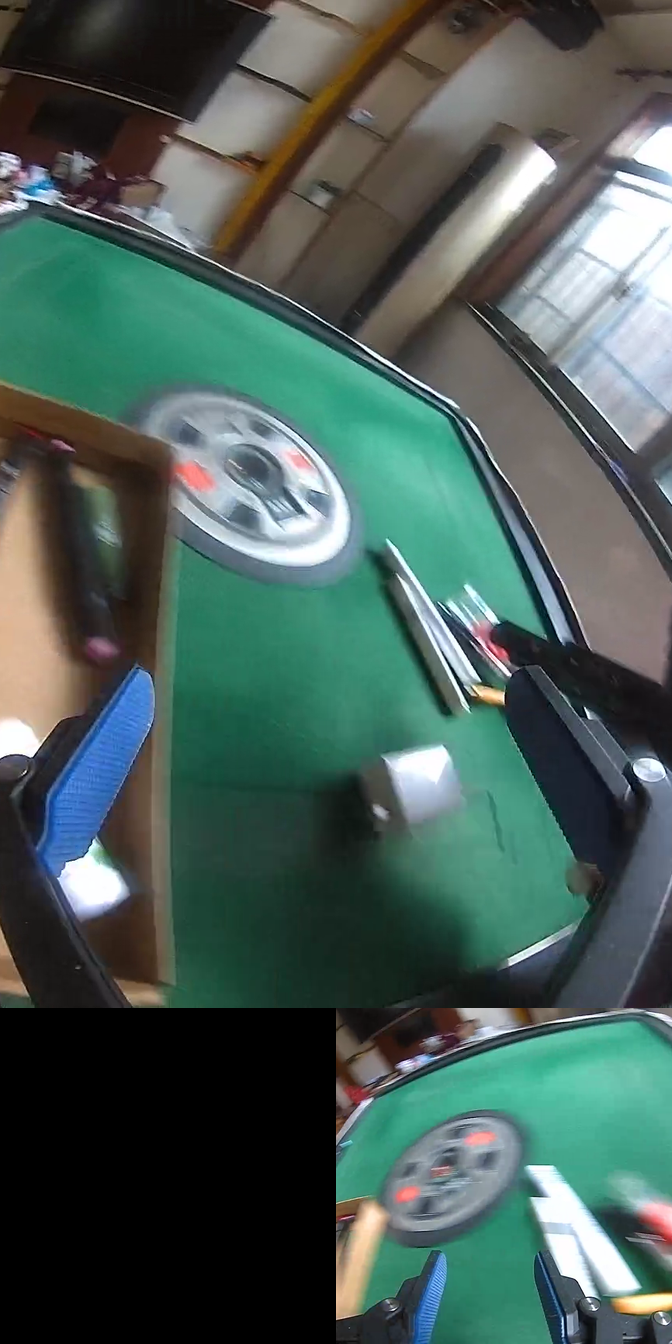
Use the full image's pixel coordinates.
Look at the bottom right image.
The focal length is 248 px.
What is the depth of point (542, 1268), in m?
0.096
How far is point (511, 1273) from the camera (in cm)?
19.5
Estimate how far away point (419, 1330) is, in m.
0.067
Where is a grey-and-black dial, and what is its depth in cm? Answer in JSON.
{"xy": [452, 1178], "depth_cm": 29.5}
